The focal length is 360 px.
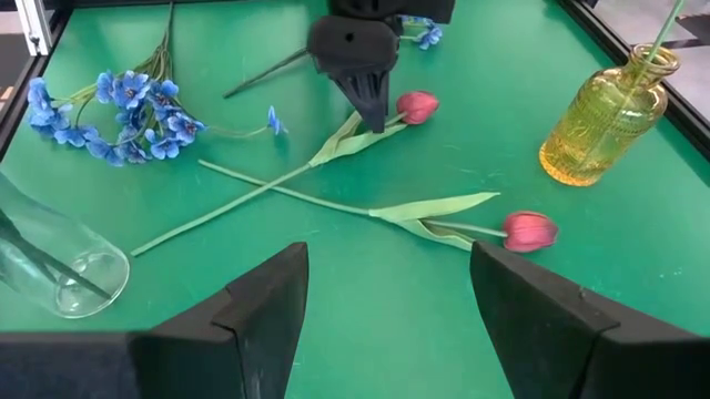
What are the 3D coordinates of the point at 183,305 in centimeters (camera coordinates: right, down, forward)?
(-13.0, 8.2, 27.8)

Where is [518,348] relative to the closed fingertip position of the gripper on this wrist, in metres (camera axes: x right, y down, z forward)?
(0.028, 0.016, -0.028)

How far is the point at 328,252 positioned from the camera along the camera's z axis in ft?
1.008

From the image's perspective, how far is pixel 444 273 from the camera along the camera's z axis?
0.301 m

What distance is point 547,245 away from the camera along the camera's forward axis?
30.1 cm

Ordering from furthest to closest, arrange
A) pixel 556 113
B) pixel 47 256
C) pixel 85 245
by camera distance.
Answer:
pixel 556 113
pixel 85 245
pixel 47 256

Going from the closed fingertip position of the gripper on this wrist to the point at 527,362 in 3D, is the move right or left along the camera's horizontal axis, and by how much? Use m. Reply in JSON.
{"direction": "right", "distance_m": 0.028}

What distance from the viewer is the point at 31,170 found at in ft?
1.125

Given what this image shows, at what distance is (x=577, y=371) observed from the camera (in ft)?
0.207

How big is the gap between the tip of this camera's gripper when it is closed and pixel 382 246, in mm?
205

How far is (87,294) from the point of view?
27.2 cm

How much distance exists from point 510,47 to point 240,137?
0.381 meters

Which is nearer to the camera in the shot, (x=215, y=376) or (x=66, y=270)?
(x=215, y=376)

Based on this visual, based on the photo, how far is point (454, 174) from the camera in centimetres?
36.0

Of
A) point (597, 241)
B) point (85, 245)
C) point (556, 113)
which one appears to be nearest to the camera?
point (85, 245)

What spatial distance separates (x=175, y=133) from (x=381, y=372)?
0.916 feet

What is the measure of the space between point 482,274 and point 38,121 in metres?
0.432

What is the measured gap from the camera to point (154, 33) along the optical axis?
469 millimetres

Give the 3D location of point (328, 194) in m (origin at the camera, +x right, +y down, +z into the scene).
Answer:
(-0.021, -0.005, 0.340)

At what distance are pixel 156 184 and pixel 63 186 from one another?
0.086 meters

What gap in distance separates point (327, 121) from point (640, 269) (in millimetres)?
326

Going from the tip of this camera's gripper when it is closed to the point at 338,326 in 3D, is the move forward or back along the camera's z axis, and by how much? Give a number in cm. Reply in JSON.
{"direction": "forward", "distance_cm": 16.5}

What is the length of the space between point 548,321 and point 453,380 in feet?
0.711

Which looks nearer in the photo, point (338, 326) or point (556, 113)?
point (338, 326)

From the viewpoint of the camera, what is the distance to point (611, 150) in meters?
0.320

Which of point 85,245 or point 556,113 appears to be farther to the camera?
point 556,113

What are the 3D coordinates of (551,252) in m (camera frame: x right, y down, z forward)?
(0.178, 0.047, 0.317)
